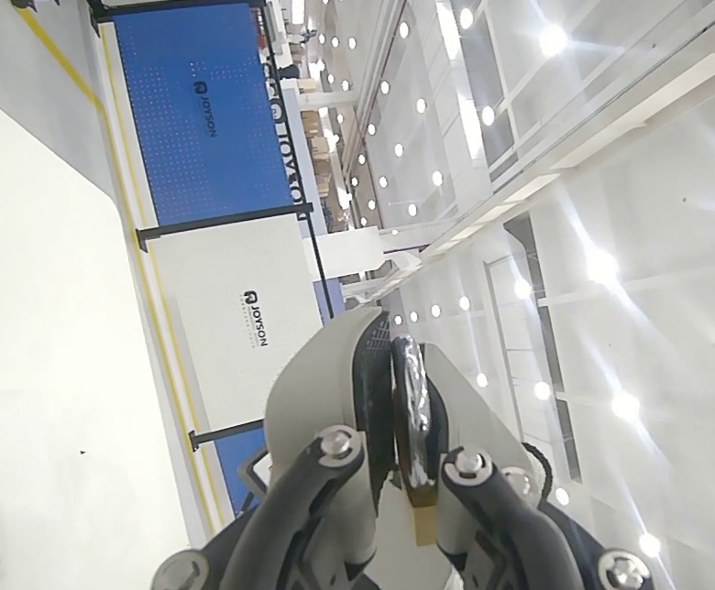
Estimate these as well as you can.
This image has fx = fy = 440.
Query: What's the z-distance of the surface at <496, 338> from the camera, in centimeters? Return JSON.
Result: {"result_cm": 597.5}
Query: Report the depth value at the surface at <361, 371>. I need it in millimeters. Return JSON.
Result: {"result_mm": 111}
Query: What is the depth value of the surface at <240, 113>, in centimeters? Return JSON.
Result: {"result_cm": 322.1}
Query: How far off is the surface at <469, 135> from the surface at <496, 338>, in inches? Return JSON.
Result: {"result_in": 103.7}
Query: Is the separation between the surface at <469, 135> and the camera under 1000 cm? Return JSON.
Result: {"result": true}
